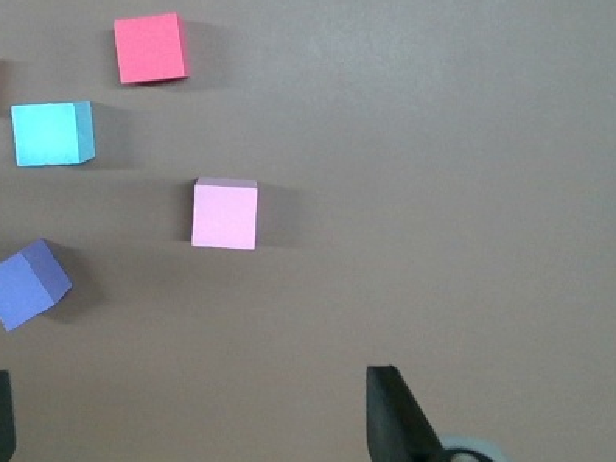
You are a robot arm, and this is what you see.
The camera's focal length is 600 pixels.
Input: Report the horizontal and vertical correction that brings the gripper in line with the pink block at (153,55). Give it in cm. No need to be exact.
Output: 6 cm left / 11 cm up
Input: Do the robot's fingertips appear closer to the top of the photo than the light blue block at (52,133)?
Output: nope
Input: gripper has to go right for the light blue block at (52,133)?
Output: nope
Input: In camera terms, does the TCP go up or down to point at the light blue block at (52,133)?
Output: up
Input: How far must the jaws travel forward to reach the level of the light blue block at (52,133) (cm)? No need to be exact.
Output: 42 cm
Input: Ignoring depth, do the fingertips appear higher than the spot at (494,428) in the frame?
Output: yep
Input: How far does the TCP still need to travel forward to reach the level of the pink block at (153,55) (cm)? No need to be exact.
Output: 41 cm
